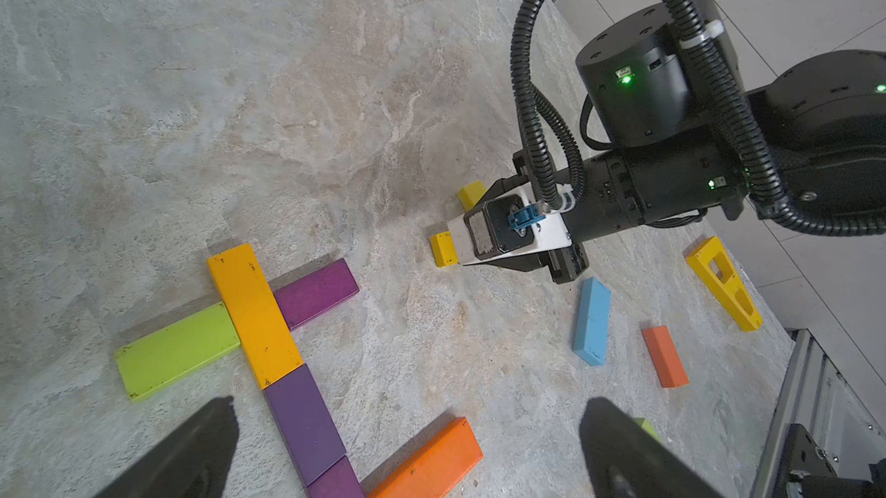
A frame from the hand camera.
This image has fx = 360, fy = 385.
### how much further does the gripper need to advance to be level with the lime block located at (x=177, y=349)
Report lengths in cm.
9.4 cm

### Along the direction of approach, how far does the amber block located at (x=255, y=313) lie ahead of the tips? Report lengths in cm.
12.2 cm

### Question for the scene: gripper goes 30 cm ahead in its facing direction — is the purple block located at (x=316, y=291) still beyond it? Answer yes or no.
no

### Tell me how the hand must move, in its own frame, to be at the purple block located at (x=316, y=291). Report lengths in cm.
left by 7.0 cm, down by 8.4 cm, forward by 14.7 cm

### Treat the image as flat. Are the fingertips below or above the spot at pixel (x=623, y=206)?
below

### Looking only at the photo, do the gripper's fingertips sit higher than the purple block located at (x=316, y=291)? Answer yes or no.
no

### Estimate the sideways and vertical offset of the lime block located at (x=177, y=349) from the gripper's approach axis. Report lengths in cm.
left by 13.9 cm, down by 8.1 cm

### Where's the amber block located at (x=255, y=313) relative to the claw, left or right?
left

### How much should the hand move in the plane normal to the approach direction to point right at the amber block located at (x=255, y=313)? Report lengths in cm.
left by 10.4 cm, down by 8.1 cm

